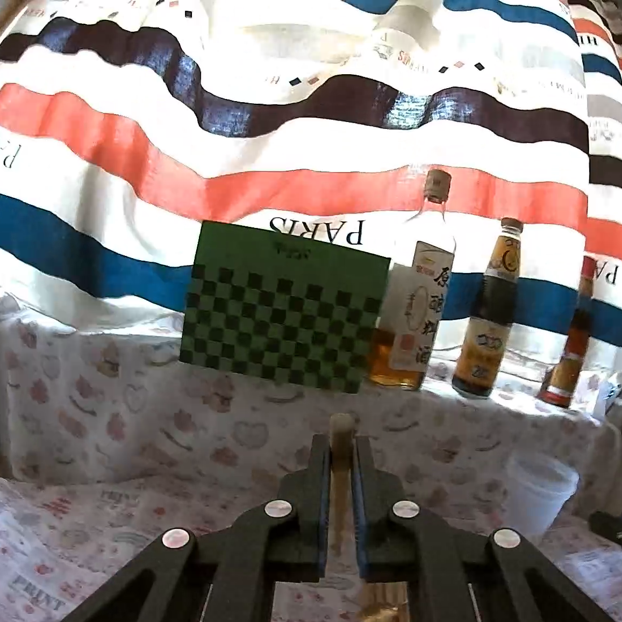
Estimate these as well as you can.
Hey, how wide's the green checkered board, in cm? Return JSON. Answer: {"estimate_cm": 16.9}
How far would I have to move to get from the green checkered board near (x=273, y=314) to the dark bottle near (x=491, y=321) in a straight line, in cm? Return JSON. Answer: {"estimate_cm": 27.1}
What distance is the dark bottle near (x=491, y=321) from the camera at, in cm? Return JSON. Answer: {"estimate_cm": 38.4}
